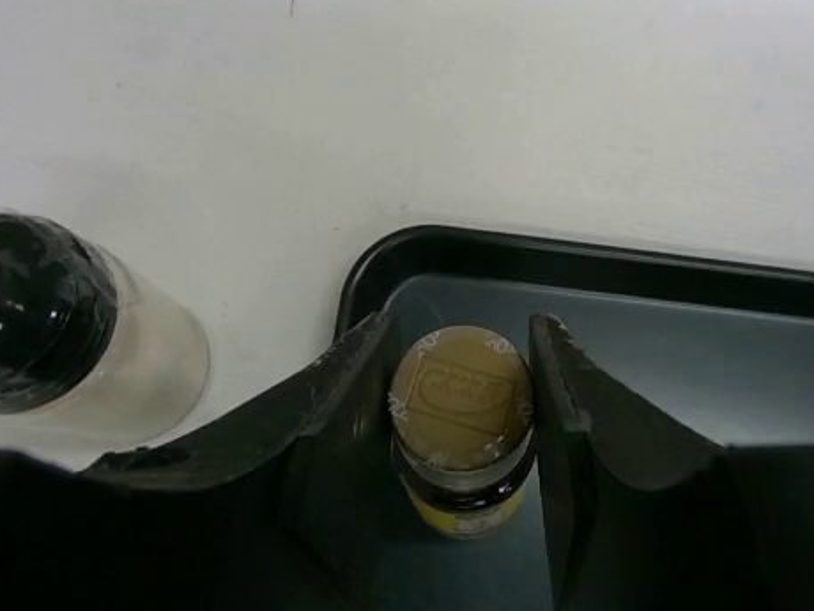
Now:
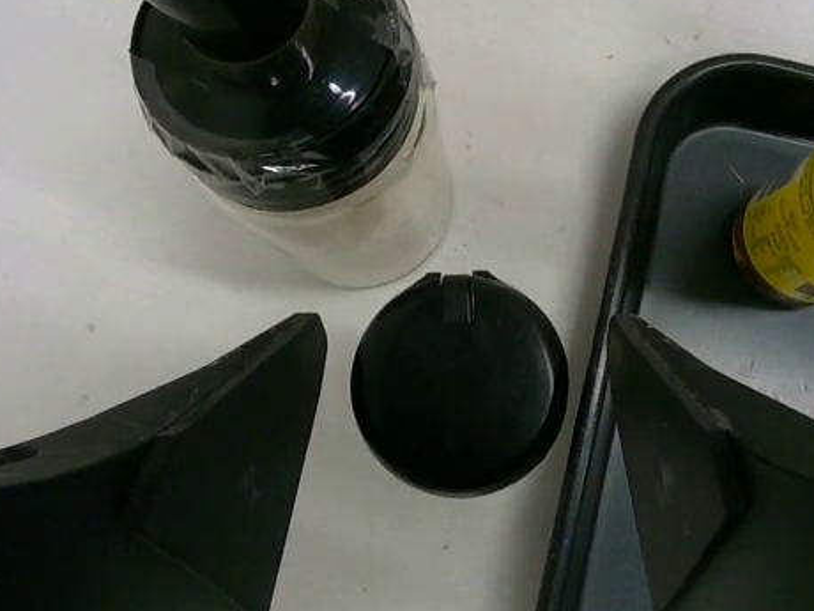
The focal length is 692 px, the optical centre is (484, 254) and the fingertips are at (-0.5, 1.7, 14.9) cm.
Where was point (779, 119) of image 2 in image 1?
[466, 266]
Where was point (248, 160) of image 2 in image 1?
out of view
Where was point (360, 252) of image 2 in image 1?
[116, 417]
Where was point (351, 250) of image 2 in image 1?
[109, 418]
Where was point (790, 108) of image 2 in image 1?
[474, 258]
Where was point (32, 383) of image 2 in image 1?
out of view
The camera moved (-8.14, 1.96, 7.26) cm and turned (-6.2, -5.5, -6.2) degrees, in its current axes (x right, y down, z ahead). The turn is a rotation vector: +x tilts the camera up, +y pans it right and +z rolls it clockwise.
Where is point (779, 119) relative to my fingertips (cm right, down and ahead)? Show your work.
Same point in image 1: (466, 266)
Lens distortion: small
With the camera's turn undone = (466, 266) rotated by (6.2, 5.5, 6.2) degrees = (535, 193)
Parallax in x = 535 − 779 = -244 px
Pixels from centre = 535 − 484 = 51 px
Depth = (focal length × move right − pixels from centre × move ahead) / parallax = (692 × (-8.14) − 51 × 7.26) / (-244) = (-5632.88 − 370.26) / (-244) = -6003.14 / (-244) = 24.6 cm
Right of the camera = (x − centre x) × depth / focal length = (779 − 484) × 24.6 / 692 = 10.5 cm
Down from the camera = (y − centre y) × depth / focal length = (119 − 254) × 24.6 / 692 = -4.8 cm
Offset = (right, down, depth) − fingertips = (10.5, -4.8, 24.6) − (-0.5, 1.7, 14.9) = (11.0, -6.5, 9.7) cm
Would closing now pinch that exact spot? no
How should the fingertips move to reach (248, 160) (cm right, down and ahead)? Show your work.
Same point in image 1: out of view, so can't triangulate
Estimated depth ≈ 13.2 cm
Right of the camera = (x − centre x) × depth / focal length = (248 − 484) × 13.2 / 692 = -4.5 cm
Down from the camera = (y − centre y) × depth / focal length = (160 − 254) × 13.2 / 692 = -1.8 cm
Offset = (right, down, depth) − fingertips = (-4.5, -1.8, 13.2) − (-0.5, 1.7, 14.9) = (-4.0, -3.5, -1.7) cm
Would closing now pinch that exact spot? no
